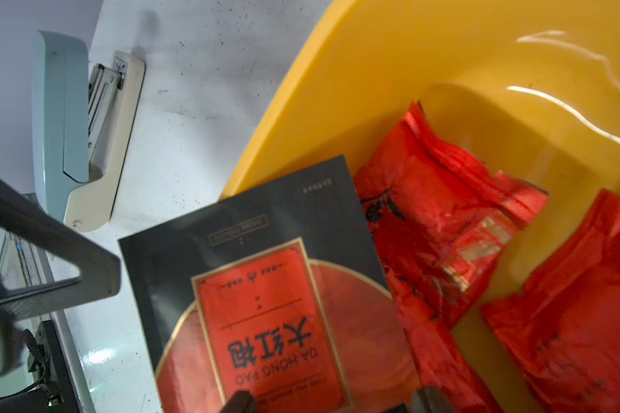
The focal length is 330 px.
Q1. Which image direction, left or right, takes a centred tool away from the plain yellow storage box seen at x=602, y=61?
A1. Left

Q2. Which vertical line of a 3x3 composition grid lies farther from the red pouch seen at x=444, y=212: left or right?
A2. Left

